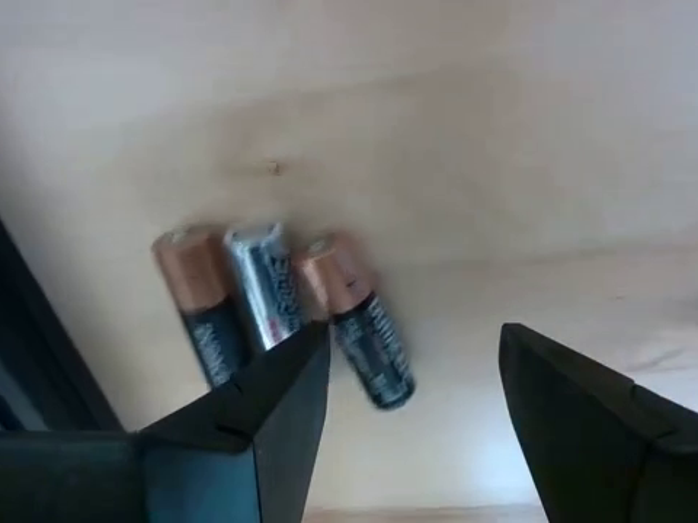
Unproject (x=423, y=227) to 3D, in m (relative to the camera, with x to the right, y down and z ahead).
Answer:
(0.017, -0.008, 0.108)

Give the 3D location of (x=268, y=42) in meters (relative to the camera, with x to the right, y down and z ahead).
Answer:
(-0.015, -0.042, 0.091)

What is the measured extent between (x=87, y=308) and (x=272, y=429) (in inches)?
3.40

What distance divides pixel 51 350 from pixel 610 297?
5.70 inches

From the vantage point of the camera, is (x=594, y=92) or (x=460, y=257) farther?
(x=460, y=257)

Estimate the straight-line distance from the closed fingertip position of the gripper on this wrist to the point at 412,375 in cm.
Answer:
2.5

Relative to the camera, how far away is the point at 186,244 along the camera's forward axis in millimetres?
104

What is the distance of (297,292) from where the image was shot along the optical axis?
10.9cm

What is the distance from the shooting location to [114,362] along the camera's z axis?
5.38 inches

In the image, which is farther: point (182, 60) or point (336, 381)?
point (336, 381)

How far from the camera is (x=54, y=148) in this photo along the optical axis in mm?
106

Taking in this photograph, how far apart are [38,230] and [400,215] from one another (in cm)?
8.7

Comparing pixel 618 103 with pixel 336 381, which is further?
pixel 336 381

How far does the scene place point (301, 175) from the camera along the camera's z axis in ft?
0.341

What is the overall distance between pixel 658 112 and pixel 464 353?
0.072m

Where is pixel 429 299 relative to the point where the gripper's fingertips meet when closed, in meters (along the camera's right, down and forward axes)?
(0.004, -0.010, 0.009)

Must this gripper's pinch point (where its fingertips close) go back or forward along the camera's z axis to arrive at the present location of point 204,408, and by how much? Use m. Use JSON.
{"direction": "back", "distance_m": 0.042}

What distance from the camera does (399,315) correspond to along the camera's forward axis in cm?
12.1

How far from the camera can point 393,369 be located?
114 millimetres

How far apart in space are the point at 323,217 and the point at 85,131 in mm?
54

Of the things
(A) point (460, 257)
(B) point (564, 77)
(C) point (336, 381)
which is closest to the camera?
(B) point (564, 77)

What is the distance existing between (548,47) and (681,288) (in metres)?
0.068

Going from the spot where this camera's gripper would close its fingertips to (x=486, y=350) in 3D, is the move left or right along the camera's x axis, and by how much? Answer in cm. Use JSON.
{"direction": "right", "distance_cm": 2.1}

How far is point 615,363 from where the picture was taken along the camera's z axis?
0.123 m

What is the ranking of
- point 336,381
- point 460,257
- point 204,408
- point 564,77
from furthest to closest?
point 336,381 → point 460,257 → point 564,77 → point 204,408

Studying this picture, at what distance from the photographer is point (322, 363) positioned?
0.095m

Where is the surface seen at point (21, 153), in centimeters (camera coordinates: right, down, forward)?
(-7.2, -2.4, 10.7)
